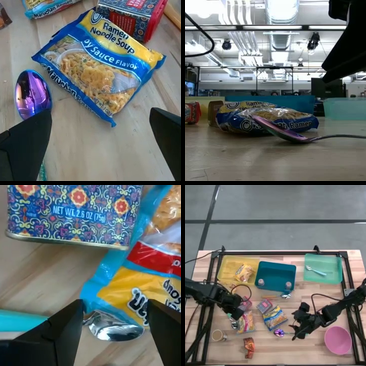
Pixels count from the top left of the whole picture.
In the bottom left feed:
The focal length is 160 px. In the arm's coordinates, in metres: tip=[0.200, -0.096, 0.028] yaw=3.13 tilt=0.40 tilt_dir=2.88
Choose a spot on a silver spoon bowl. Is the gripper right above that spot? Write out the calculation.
Silver spoon bowl: pixel (112, 331)
Going straight down, the gripper lands at: (116, 305)
Offset right in the image ≈ 0.007 m, after correcting for the viewing angle (in raw pixels, the point is left of the landing spot)
Offset up in the image ≈ -0.043 m
Image right, in the arm's axes = (cos(yaw), sin(yaw)) = (cos(3.13), sin(3.13)) = (-1.000, 0.012)
Image up, in the arm's axes = (-sin(yaw), cos(yaw)) = (-0.012, -1.000)
Move = offset right · image right + offset up · image up = 0.007 · (-1.000, 0.012) + (-0.043) · (-0.012, -1.000) = (-0.006, 0.043) m
New position = tip + move = (0.200, -0.096) + (-0.006, 0.043) = (0.194, -0.053) m
Distance to move = √((-0.006)² + 0.043²) = 0.043 m
Lined up (within 0.02 m)? 0.043 ≥ 0.02, so no
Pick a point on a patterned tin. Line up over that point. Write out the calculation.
Patterned tin: pixel (73, 210)
Going straight down, the gripper lands at: (116, 305)
Offset right in the image ≈ -0.025 m
Offset up in the image ≈ 0.061 m
Image right, in the arm's axes = (cos(yaw), sin(yaw)) = (cos(3.13), sin(3.13)) = (-1.000, 0.012)
Image up, in the arm's axes = (-sin(yaw), cos(yaw)) = (-0.012, -1.000)
Move = offset right · image right + offset up · image up = -0.025 · (-1.000, 0.012) + 0.061 · (-0.012, -1.000) = (0.024, -0.061) m
New position = tip + move = (0.200, -0.096) + (0.024, -0.061) = (0.224, -0.157) m
Distance to move = √(0.024² + (-0.061)²) = 0.066 m
Lined up already (within 0.02 m)? 0.066 ≥ 0.02, so no
